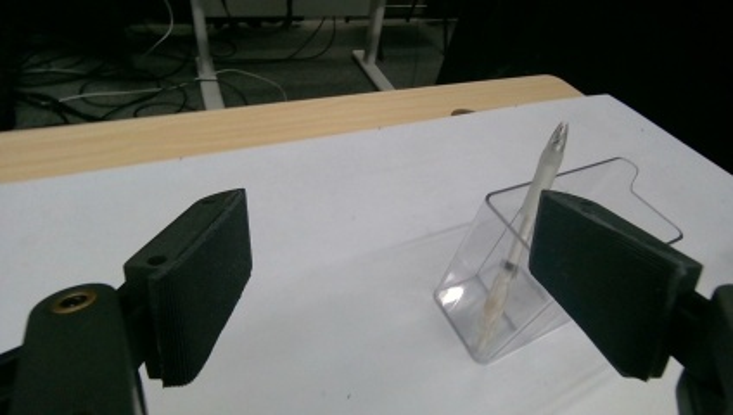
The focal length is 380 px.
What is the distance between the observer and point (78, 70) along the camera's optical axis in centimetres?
141.2

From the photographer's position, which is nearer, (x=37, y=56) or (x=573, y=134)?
(x=573, y=134)

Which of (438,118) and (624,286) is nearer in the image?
(624,286)

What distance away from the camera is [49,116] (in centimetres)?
122.2

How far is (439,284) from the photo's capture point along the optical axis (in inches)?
10.43

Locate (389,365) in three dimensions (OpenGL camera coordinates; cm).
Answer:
(1.4, -9.9, -23.4)

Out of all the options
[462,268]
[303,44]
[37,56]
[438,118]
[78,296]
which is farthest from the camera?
[303,44]

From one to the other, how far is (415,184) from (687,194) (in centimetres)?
31.8

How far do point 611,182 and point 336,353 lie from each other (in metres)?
0.218

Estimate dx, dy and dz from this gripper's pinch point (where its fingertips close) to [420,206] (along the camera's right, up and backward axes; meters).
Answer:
(0.038, 0.003, -0.223)

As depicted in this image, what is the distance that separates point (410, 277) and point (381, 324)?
0.046 metres

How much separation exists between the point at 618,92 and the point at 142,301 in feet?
3.933

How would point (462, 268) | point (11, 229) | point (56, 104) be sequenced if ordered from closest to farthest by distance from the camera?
point (462, 268) → point (11, 229) → point (56, 104)

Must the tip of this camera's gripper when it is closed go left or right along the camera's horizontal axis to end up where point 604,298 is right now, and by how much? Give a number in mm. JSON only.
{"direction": "right", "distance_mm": 42}

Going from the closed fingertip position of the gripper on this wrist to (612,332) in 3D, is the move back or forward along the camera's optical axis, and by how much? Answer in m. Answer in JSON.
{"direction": "back", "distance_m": 0.032}

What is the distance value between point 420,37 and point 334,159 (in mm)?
2044

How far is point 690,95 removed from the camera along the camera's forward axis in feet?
2.675

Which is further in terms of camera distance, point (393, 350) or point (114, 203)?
point (114, 203)

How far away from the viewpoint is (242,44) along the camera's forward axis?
1.773m

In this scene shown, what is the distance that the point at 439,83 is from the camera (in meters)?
1.505

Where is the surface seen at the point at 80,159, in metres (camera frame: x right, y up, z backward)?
(-0.258, 0.043, -0.336)

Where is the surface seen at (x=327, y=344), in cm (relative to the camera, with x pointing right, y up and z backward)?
(-2.5, -8.7, -23.7)

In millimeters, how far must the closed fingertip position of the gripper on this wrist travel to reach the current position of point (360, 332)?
157

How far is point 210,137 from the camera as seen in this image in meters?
0.386

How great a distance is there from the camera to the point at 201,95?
1.437 m

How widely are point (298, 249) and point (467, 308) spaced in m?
0.129

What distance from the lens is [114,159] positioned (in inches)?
13.55
